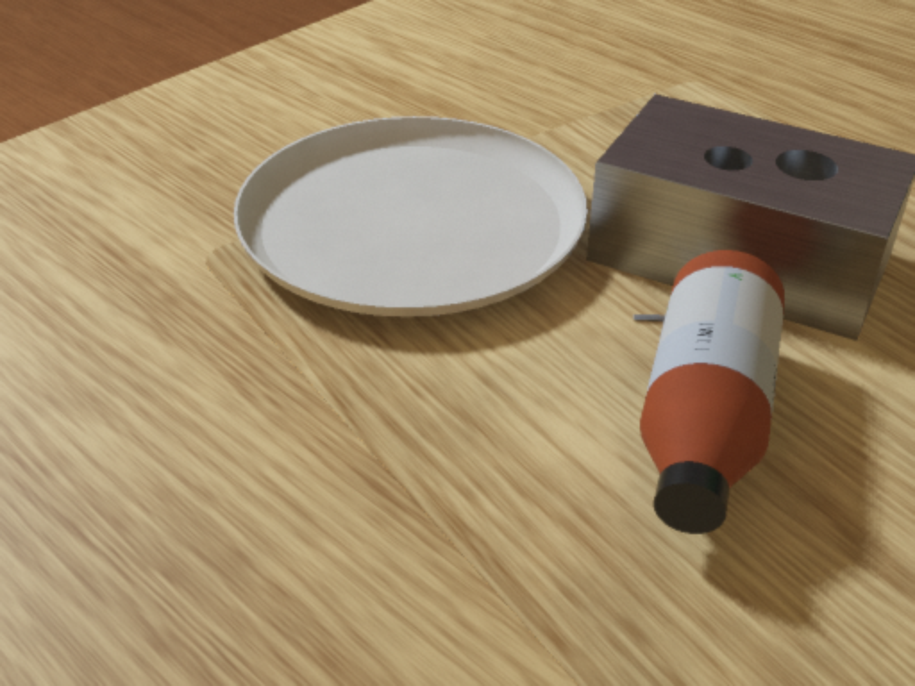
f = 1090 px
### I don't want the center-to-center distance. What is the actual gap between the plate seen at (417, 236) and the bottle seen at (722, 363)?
About 6.7 cm

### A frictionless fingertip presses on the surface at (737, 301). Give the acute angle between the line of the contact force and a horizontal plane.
About 82 degrees

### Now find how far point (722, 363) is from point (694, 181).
About 13.9 cm

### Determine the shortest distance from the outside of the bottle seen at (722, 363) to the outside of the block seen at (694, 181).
About 2.7 cm

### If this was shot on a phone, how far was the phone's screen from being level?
About 50 degrees

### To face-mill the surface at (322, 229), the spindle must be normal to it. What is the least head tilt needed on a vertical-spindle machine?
About 0 degrees

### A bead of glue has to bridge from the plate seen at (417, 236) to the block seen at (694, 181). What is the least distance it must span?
About 0.4 cm

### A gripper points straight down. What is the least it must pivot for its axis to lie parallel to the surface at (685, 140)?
About 90 degrees

